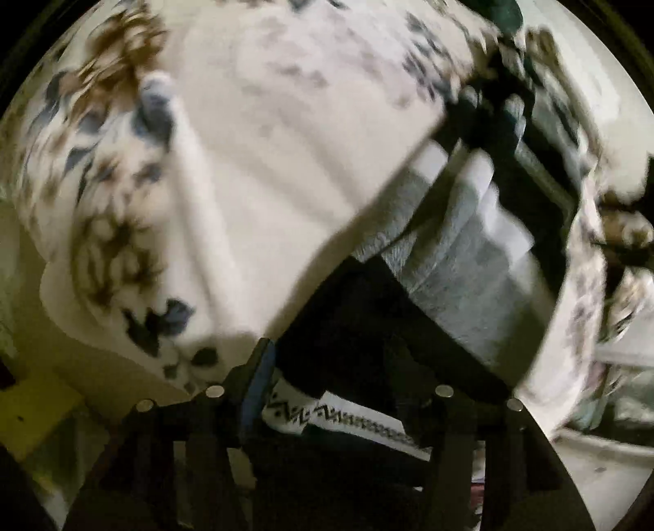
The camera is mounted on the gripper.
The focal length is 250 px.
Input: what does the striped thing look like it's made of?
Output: it looks like soft knitted fabric.
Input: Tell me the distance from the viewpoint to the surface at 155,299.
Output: 3.7 inches
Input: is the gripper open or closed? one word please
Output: open
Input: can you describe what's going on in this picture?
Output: a black two-jawed gripper is reaching in from the bottom edge over a rumpled black, grey and white knit-looking item. it's lying on a pale cloth printed with flowers and leaves, which looks like a bedspread. there's some clutter around the edges, including something yellow at the lower left.
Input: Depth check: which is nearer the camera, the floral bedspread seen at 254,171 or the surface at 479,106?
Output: the floral bedspread seen at 254,171
